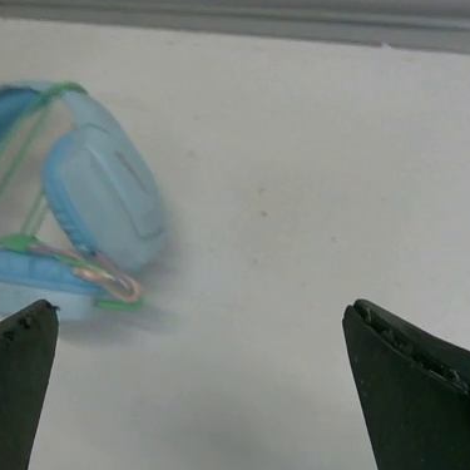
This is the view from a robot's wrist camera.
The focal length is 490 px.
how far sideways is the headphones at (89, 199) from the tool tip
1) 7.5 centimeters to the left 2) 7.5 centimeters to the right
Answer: 1) 7.5 centimeters to the left
